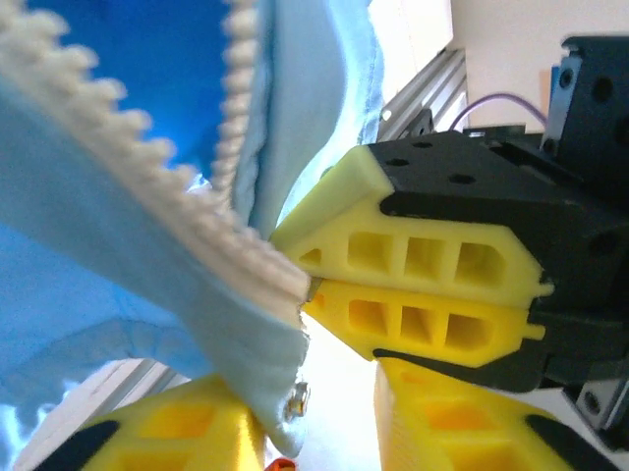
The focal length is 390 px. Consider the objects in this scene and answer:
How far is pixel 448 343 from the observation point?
9.6cm

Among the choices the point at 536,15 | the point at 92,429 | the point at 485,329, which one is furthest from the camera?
the point at 536,15

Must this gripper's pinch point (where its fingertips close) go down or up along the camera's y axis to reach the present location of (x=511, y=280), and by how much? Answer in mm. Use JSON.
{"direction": "up", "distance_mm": 25}

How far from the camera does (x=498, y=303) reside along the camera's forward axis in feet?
0.278

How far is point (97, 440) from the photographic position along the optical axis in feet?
0.198

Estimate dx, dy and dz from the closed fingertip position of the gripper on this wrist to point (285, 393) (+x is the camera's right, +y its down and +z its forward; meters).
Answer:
(-0.007, -0.003, -0.018)

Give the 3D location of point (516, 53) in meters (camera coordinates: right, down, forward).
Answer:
(0.311, -0.280, 0.590)

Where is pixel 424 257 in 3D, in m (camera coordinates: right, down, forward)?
(0.025, 0.005, 0.088)

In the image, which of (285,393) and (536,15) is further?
(536,15)

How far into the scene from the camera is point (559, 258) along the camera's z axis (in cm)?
7.8

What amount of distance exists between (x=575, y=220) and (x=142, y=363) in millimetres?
194

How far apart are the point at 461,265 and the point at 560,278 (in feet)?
0.065

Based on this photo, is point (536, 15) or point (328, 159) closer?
point (328, 159)

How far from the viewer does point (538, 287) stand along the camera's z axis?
0.266 feet

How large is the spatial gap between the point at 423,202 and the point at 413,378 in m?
0.036

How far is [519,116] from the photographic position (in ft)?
2.111

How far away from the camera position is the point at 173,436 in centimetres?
6.5

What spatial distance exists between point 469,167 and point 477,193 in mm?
14

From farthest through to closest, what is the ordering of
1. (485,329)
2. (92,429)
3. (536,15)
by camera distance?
(536,15)
(485,329)
(92,429)

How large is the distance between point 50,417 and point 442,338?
0.539ft

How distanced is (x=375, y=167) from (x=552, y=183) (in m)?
0.041

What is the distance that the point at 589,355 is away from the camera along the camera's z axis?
87 millimetres

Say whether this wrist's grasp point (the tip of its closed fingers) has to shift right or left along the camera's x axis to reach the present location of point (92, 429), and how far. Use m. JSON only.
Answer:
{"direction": "left", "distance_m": 0.038}

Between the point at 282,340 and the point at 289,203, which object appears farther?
the point at 289,203

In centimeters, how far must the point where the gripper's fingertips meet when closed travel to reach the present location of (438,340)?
3.0

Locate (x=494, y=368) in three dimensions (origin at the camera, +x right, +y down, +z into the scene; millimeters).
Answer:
(44, 33, 94)

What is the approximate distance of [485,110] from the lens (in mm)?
665
